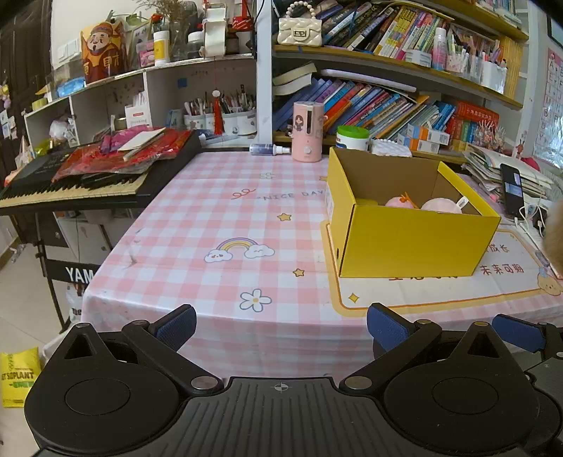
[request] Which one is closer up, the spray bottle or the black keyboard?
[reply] black keyboard
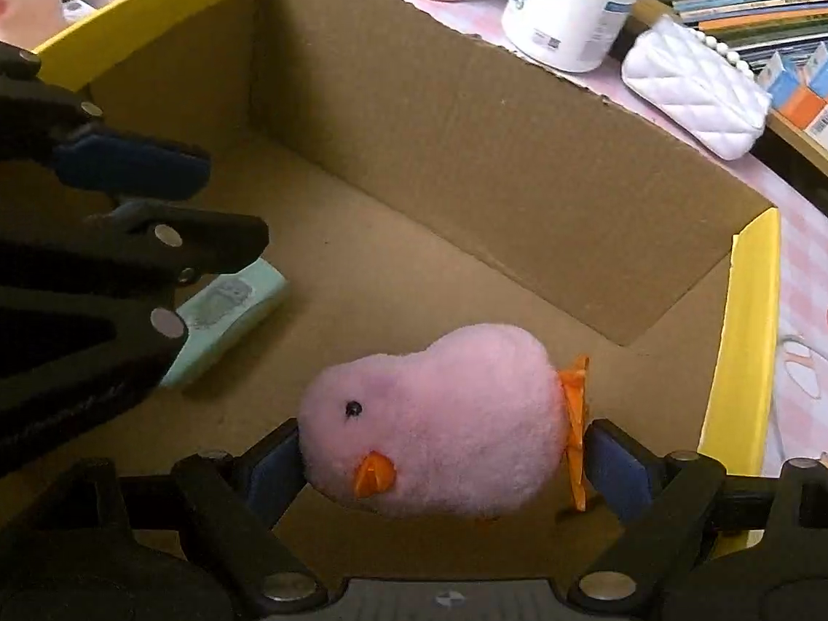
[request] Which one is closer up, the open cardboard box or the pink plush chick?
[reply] pink plush chick
